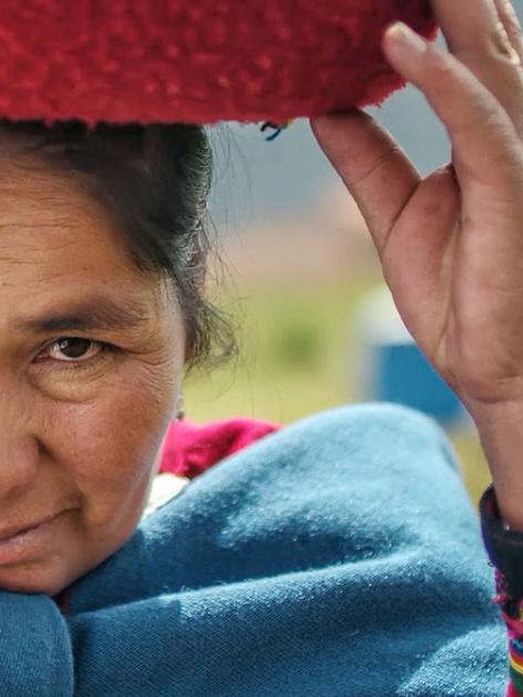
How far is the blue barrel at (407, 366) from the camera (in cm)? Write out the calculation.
Opposite edges: (367, 293), (455, 429)
True span ≈ 13.9 cm
Span in pixels = √((455 − 367)² + (429 − 293)²) = 162 px
Focal length ≈ 2370 px
Depth = focal length × true span ÷ span in pixels = 2370 × 13.9 ÷ 162 = 203.4 cm
